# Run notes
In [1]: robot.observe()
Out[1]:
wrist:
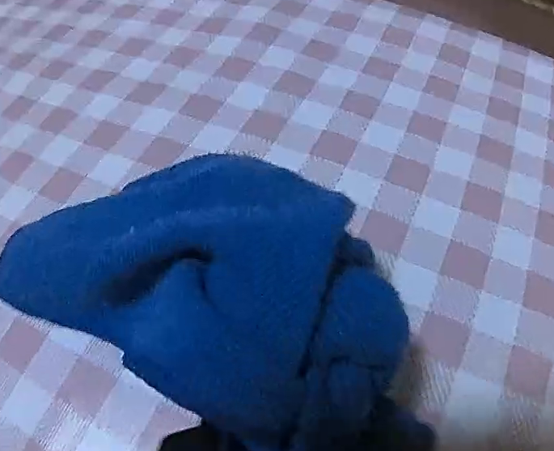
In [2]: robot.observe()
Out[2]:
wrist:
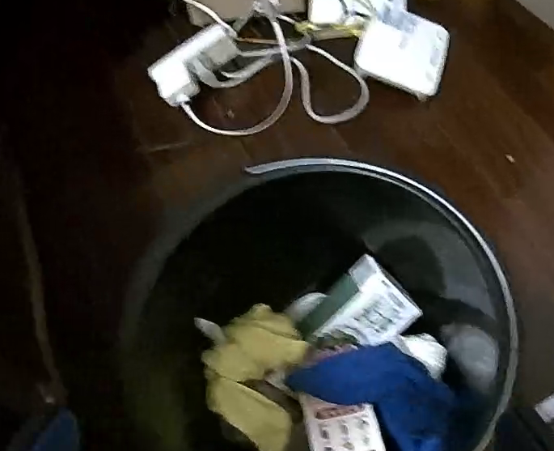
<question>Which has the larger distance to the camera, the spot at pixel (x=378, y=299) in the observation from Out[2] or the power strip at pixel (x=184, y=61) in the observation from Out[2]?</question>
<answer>power strip at pixel (x=184, y=61) in the observation from Out[2]</answer>
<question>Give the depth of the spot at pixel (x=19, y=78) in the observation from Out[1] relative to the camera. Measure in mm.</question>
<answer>224</answer>
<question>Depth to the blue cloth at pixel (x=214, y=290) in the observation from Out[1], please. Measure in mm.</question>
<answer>100</answer>
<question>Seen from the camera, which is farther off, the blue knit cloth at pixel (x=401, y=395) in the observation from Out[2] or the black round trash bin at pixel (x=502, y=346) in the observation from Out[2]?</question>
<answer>blue knit cloth</answer>
